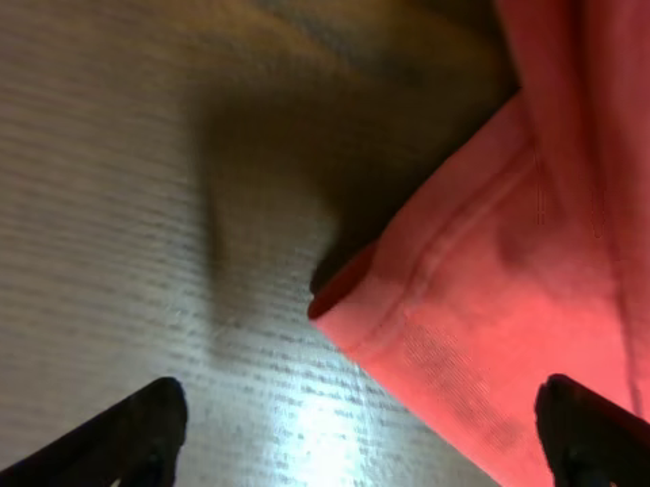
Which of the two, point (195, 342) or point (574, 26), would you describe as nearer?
point (574, 26)

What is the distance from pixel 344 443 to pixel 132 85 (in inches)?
4.64

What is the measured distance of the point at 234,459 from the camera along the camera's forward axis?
0.455ft

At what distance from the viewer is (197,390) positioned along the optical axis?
0.13 meters

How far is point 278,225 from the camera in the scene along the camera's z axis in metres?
0.12

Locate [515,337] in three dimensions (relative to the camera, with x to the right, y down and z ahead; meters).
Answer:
(0.056, 0.028, 0.124)

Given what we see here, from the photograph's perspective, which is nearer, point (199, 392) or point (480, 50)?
point (480, 50)

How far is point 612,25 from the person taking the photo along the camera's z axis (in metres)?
0.10

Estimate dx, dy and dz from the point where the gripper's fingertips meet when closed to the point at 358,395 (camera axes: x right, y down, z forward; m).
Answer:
(0.003, 0.012, 0.038)

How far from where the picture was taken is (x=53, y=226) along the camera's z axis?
12.4 centimetres

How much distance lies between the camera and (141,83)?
115 mm

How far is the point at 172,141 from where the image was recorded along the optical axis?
4.66 inches

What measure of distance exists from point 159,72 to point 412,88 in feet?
0.21

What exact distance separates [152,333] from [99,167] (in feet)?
0.16

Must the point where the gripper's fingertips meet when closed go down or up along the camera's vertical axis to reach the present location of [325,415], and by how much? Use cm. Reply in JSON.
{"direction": "down", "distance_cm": 1.9}

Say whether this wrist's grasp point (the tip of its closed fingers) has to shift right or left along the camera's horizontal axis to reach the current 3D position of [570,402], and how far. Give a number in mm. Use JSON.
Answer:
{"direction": "right", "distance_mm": 38}

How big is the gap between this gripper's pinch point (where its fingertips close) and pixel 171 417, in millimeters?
39

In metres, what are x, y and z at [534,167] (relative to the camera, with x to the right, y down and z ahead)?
(0.057, -0.021, 0.114)

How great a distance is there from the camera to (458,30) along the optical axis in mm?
110

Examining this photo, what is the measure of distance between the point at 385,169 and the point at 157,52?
0.07 metres

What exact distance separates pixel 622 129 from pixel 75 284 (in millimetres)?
152

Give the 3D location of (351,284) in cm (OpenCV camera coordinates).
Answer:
(0.7, 1.1, 11.8)

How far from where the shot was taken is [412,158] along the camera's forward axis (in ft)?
0.39

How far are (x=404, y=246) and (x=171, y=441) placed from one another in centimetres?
7.1
